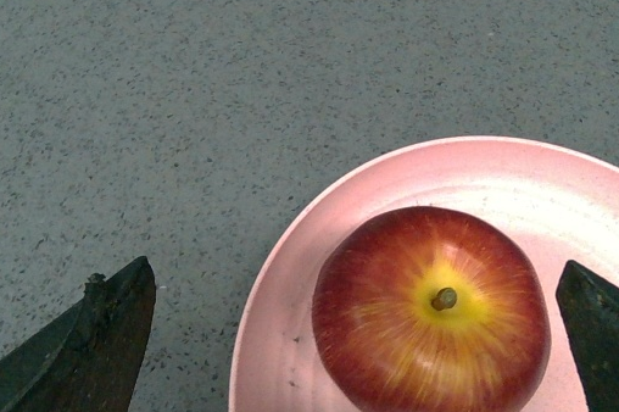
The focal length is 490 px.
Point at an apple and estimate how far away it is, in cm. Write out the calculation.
Pixel: (431, 324)
Opposite edges: (347, 237), (519, 409)
Apparent span = sqrt((519 - 347)^2 + (409 - 237)^2) = 243 px
Physical span ≈ 7.1 cm
Depth = focal length * physical span / apparent span = 490 * 7.1 / 243 = 14.3 cm
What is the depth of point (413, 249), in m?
0.15
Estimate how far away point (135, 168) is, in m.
0.26
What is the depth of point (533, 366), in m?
0.14
